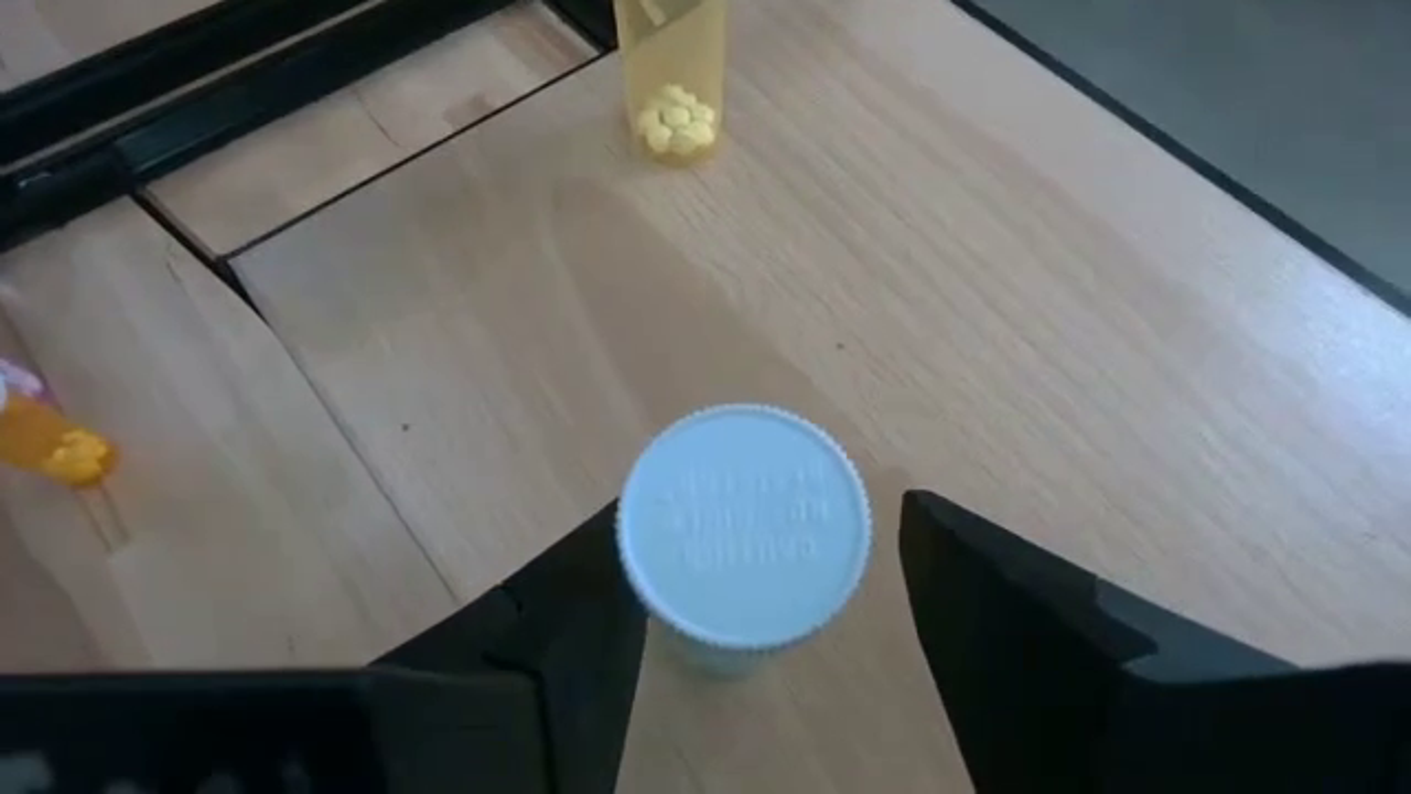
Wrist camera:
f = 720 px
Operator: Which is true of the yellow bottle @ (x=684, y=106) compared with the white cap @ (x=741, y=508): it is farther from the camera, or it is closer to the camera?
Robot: farther
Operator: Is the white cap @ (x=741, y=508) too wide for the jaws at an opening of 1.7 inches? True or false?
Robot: false
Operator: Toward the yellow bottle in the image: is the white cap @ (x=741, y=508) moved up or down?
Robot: up
